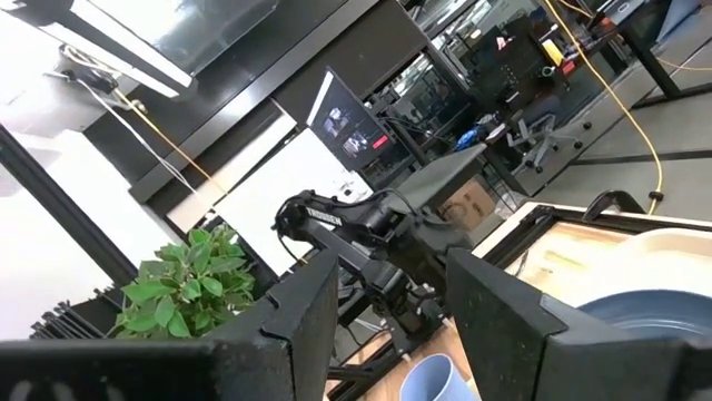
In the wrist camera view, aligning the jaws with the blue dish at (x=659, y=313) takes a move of 316 mm right and 198 mm down.
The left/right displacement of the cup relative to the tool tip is 83 mm right.
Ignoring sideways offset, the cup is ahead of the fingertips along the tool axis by 251 mm.
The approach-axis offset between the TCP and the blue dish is 228 mm.
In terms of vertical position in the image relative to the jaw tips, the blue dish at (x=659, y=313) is further down.
